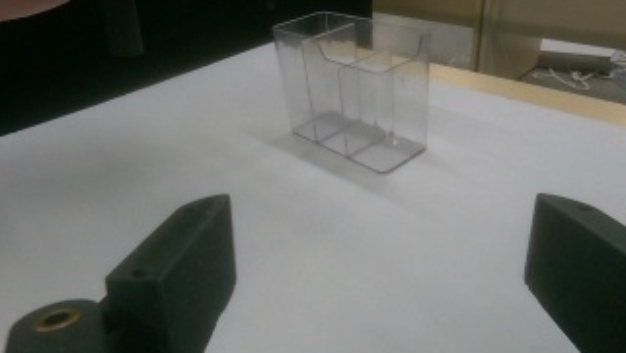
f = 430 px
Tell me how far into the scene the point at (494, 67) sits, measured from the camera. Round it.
71 inches
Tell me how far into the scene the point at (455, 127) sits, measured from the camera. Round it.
15 inches
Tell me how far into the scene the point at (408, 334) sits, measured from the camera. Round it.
9 inches
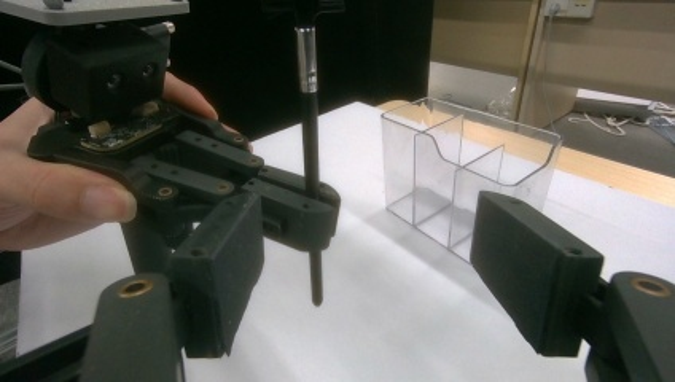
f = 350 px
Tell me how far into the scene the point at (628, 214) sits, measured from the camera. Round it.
12 inches
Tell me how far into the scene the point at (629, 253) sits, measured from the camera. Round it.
11 inches
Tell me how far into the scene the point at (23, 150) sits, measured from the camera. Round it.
6 inches
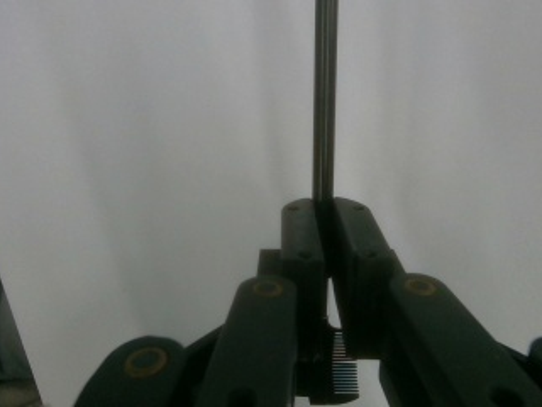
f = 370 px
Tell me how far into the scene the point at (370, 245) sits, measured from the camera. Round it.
3 inches
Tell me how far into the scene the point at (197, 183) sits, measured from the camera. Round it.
6 inches
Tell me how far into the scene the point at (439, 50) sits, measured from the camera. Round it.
6 inches
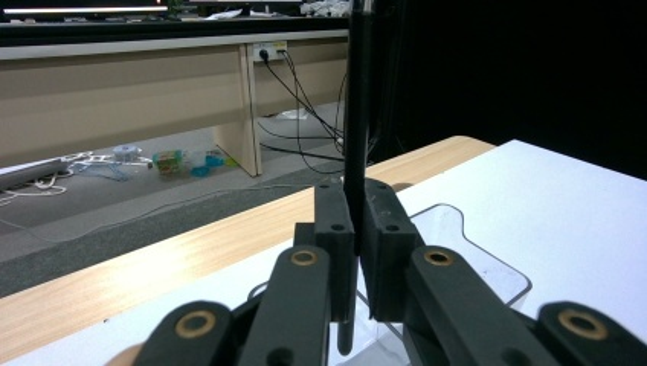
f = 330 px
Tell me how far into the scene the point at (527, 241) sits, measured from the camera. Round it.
13 inches
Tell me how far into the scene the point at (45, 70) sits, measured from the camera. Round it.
43 inches
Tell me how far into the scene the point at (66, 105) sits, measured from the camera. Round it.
46 inches
